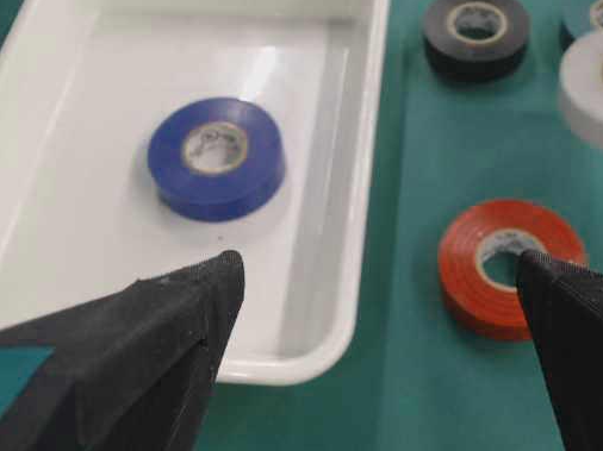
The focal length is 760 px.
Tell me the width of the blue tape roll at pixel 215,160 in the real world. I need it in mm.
Around 71mm.
